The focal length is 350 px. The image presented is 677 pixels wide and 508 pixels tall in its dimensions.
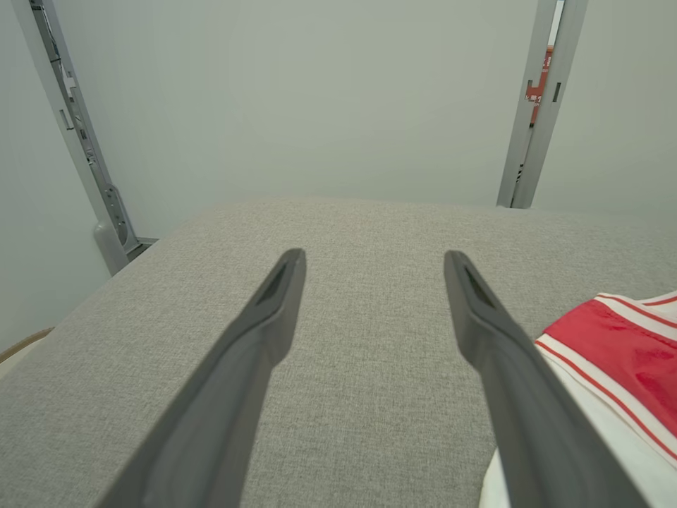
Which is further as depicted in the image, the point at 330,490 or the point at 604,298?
the point at 604,298

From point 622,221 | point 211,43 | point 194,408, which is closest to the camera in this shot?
point 194,408

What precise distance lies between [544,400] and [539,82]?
0.735 m

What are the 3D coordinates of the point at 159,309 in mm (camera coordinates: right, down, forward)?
(-156, 49, 312)

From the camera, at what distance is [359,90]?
678 millimetres

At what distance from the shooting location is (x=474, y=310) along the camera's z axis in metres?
0.079

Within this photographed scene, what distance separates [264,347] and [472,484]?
16.9 centimetres

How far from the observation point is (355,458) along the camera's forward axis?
196 mm

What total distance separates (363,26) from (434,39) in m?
0.133

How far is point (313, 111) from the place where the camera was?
2.354 ft

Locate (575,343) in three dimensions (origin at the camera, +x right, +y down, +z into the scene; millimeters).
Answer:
(167, 63, 231)

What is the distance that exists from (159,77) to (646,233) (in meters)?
0.906

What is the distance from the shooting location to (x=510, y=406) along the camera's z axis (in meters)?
0.062

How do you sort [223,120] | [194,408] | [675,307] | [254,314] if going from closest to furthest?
[194,408] < [254,314] < [675,307] < [223,120]

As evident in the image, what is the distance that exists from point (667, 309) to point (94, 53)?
1041mm

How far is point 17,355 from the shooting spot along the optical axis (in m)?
0.565

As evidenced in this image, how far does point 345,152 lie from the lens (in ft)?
2.467

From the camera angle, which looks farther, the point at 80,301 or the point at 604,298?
the point at 80,301

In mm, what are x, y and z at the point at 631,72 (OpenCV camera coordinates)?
(531, -330, 563)

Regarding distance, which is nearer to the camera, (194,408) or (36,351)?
(194,408)

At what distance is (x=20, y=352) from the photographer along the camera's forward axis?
56.9 cm

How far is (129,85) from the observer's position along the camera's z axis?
2.504 feet

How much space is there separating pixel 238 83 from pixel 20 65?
1.142 feet
